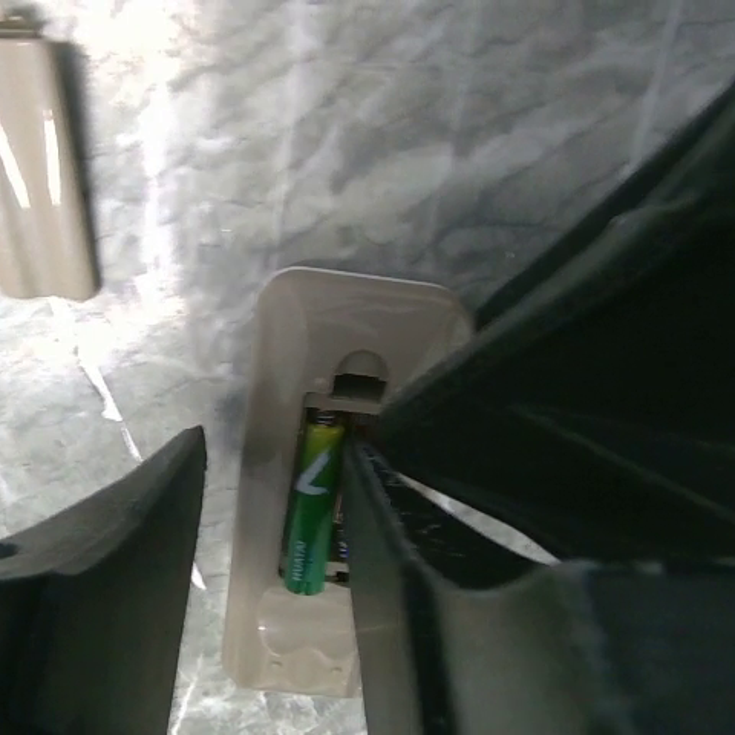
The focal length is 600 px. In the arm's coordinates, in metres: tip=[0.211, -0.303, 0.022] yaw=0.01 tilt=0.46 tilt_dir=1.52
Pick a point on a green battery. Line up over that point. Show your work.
Green battery: pixel (316, 486)
Spot straight below the gripper: (274, 442)
Error right in the picture ≈ 0.010 m
Error up in the picture ≈ -0.005 m
Picture right, in the arm's axes = (cos(yaw), sin(yaw)) = (cos(0.01), sin(0.01)) = (1.000, 0.010)
Picture up, in the arm's axes = (-sin(yaw), cos(yaw)) = (-0.010, 1.000)
Move = error right × picture right + error up × picture up = 0.010 × (1.000, 0.010) + (-0.005) × (-0.010, 1.000) = (0.010, -0.005) m
Goal = tip + move = (0.211, -0.303) + (0.010, -0.005) = (0.221, -0.308) m
Distance to move = √(0.010² + (-0.005)²) = 0.011 m
Lined up to begin with (within 0.02 m)? 0.011 < 0.02, so yes
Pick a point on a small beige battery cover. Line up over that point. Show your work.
Small beige battery cover: pixel (2, 77)
Spot straight below the gripper: (274, 442)
Error right in the picture ≈ -0.053 m
Error up in the picture ≈ 0.083 m
Picture right, in the arm's axes = (cos(yaw), sin(yaw)) = (cos(0.01), sin(0.01)) = (1.000, 0.010)
Picture up, in the arm's axes = (-sin(yaw), cos(yaw)) = (-0.010, 1.000)
Move = error right × picture right + error up × picture up = -0.053 × (1.000, 0.010) + 0.083 × (-0.010, 1.000) = (-0.054, 0.082) m
Goal = tip + move = (0.211, -0.303) + (-0.054, 0.082) = (0.157, -0.221) m
Distance to move = √((-0.054)² + 0.082²) = 0.098 m
Lined up to begin with (within 0.02 m)? 0.098 ≥ 0.02, so no
